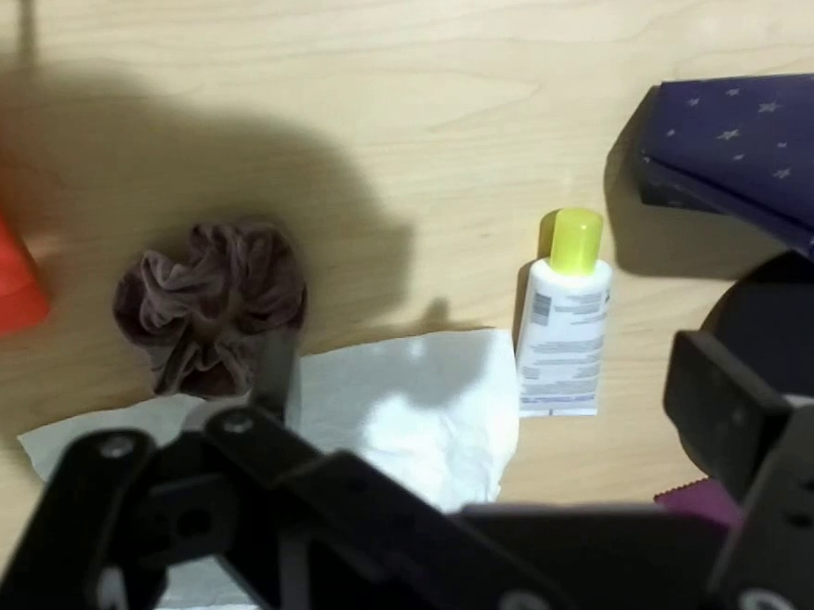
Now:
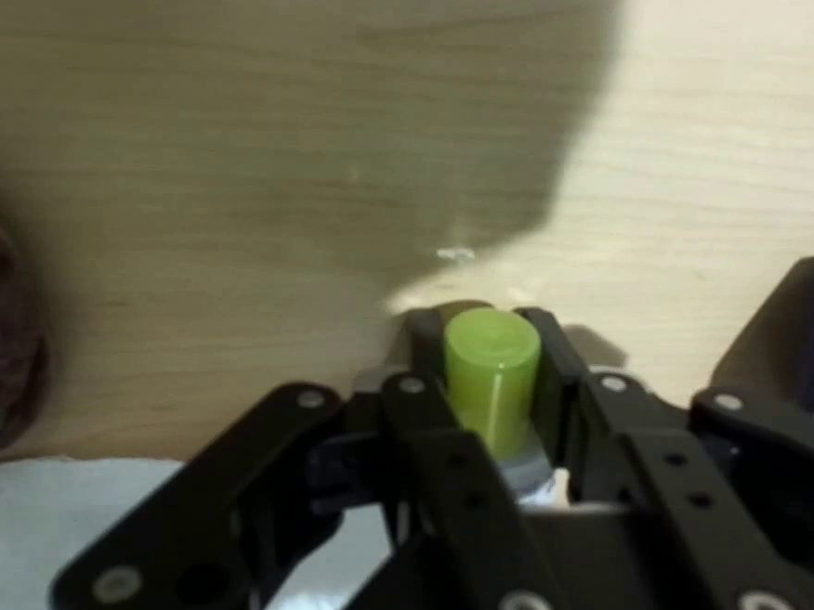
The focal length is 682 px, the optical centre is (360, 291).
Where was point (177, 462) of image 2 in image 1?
[365, 351]
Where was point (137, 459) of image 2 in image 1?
[347, 347]
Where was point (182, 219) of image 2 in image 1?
[359, 221]
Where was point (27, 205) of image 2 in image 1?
[293, 225]
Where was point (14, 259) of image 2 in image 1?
[292, 248]
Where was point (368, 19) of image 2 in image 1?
[428, 122]
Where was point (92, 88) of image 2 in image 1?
[319, 170]
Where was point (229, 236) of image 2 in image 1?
[380, 225]
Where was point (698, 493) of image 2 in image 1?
on the gripper
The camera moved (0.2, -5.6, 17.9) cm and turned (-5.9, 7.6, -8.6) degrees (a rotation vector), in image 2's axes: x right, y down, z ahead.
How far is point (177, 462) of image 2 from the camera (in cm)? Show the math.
Same point in image 1: (365, 351)
Lens distortion: small
Corrected for the turn = (365, 351) rotated by (5.9, -7.6, 8.6) degrees = (271, 274)
Parallax in y = 274 - 462 = -188 px
Pixels from centre = 274 - 291 = -17 px
Depth = (focal length * move down - pixels from centre * move ahead) / parallax = (682 * (-5.6) - (-17) * 17.9) / (-188) = (-3819.2 - (-304.3)) / (-188) = -3514.9 / (-188) = 18.7 cm
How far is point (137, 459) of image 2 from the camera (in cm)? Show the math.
Same point in image 1: (347, 347)
Lens distortion: small
Corrected for the turn = (347, 347) rotated by (5.9, -7.6, 8.6) degrees = (253, 268)
Parallax in y = 268 - 459 = -191 px
Pixels from centre = 268 - 291 = -23 px
Depth = (focal length * move down - pixels from centre * move ahead) / parallax = (682 * (-5.6) - (-23) * 17.9) / (-191) = (-3819.2 - (-411.7)) / (-191) = -3407.5 / (-191) = 17.8 cm
